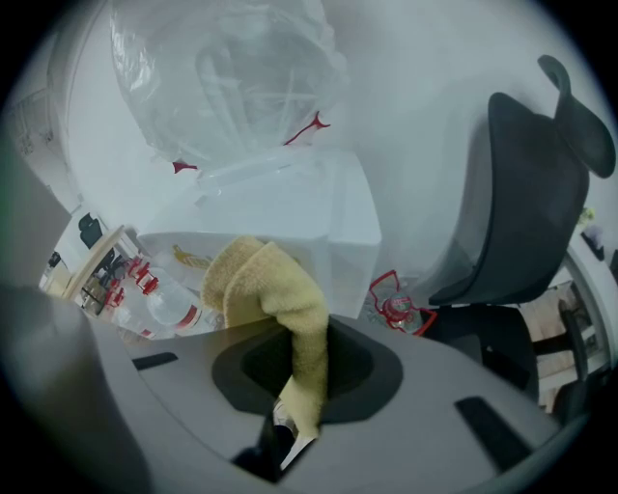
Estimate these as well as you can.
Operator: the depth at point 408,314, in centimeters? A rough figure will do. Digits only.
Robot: 34
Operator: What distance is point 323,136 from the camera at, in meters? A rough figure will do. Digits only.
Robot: 0.26
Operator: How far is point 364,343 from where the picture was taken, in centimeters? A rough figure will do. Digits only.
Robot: 6
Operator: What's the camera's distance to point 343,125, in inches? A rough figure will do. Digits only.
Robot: 9
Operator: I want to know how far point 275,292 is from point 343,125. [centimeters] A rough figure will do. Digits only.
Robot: 31
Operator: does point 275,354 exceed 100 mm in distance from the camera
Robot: No.
